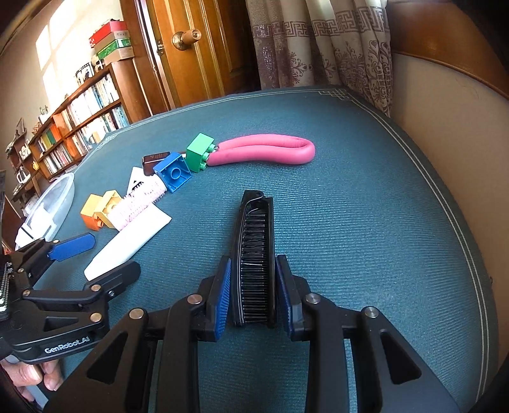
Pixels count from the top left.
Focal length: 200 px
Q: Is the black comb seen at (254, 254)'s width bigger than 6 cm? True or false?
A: False
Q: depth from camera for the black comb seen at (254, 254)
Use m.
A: 0.119
